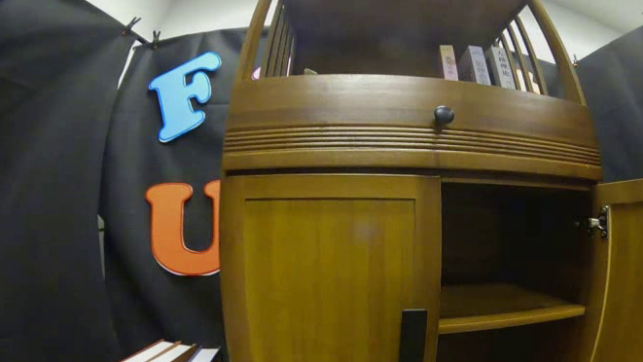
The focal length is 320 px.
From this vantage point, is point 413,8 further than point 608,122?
No

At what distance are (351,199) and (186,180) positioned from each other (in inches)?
24.88

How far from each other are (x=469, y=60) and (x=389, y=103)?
39.3 cm

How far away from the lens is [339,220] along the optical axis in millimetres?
347

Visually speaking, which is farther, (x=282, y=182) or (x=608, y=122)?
(x=608, y=122)

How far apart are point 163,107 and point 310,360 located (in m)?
0.906

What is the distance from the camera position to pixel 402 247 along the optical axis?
335 millimetres

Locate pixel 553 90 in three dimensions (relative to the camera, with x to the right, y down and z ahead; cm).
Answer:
(89.3, -47.4, 95.6)

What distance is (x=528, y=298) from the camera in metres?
0.390

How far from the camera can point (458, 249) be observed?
0.644 metres

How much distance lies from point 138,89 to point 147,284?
0.700 metres

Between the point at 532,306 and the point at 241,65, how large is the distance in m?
0.585

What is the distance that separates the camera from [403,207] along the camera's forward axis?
0.343 meters

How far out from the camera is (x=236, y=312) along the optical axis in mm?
336

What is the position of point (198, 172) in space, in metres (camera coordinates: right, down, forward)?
(-0.343, -0.038, 0.830)

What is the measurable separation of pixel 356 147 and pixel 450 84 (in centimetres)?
16.6

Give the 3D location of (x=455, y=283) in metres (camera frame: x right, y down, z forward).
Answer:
(0.282, 0.240, 0.577)

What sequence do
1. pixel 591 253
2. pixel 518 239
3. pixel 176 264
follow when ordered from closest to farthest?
pixel 591 253, pixel 518 239, pixel 176 264

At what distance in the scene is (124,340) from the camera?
66.4 cm

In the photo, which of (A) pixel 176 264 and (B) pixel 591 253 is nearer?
(B) pixel 591 253

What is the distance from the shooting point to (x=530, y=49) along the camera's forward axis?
51.0cm

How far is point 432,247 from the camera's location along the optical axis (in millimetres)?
332

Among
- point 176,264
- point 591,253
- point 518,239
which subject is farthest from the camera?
point 176,264
